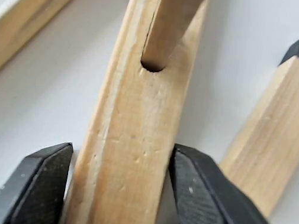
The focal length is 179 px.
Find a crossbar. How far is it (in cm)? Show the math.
Position in the image: (178, 19)
Opposite edges: (154, 12), (185, 30)
Apparent span = √((185 − 154)² + (30 − 12)²) = 36 px
Physical span ≈ 1.2 cm
Depth = focal length × physical span ÷ apparent span = 179 × 1.2 ÷ 36 = 6.0 cm
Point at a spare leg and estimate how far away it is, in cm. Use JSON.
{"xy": [272, 137], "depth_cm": 9.6}
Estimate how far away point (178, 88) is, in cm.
8.5
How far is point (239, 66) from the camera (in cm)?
11.0
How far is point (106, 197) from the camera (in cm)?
7.6
